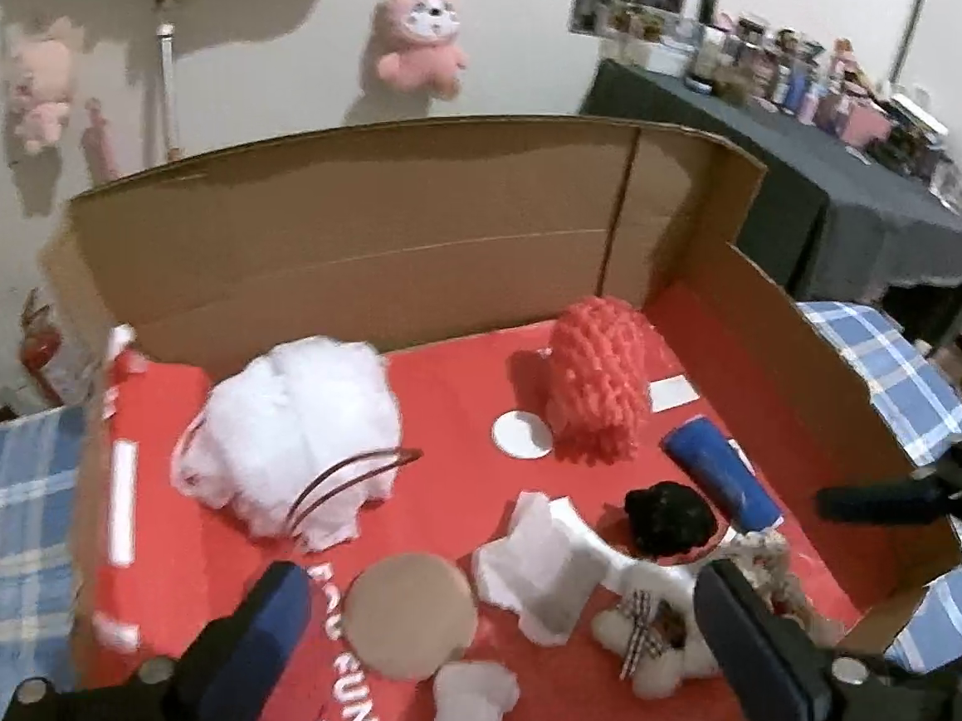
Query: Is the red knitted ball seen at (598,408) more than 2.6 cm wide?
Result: yes
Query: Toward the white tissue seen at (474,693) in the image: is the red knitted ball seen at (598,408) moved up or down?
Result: down
